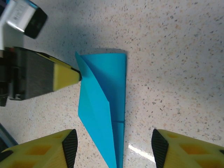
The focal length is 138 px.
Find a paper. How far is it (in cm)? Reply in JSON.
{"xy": [105, 105], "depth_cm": 19.0}
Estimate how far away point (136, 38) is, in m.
0.202
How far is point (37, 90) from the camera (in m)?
0.166
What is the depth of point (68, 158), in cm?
7.9
